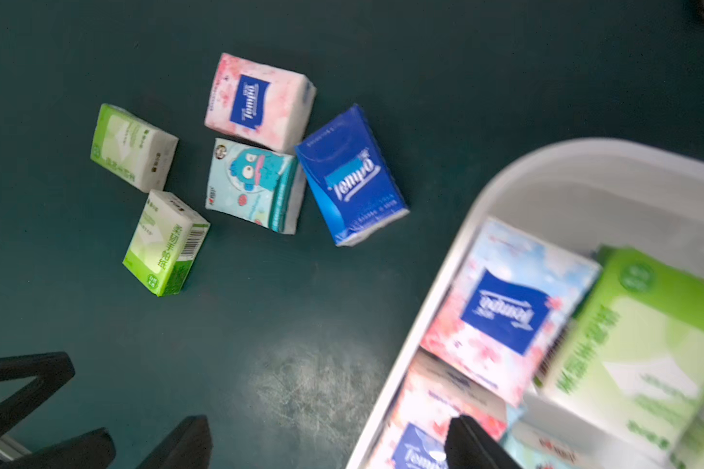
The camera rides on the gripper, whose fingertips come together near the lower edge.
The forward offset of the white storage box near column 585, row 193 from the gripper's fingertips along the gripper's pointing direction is 119 mm.
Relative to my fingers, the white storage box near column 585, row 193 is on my right.
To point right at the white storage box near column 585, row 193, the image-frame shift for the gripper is up.
